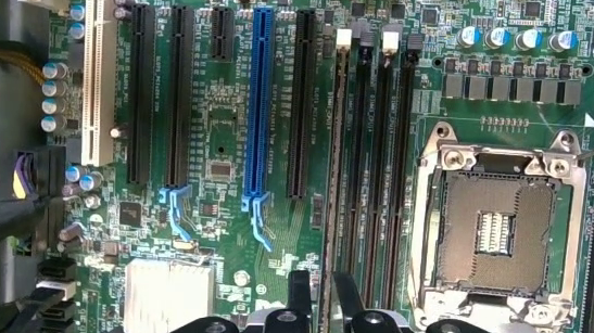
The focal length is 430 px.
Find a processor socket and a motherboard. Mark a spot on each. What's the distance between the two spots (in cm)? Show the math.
Processor socket: at (494, 232), depth ~ 20.3 cm
Motherboard: at (212, 151), depth ~ 21.8 cm
Difference across the image ~ 14.3 cm
Depth difference = 21.8 - 20.3 = 1.5 cm
Distance = sqrt(difference across the image**2 + depth difference**2) = sqrt(14.3**2 + 1.5**2) = 14.4 cm
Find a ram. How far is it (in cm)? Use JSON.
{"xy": [329, 183], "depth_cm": 21.1}
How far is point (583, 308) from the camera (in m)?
0.20
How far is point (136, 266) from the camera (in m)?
0.21
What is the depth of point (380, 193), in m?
0.21
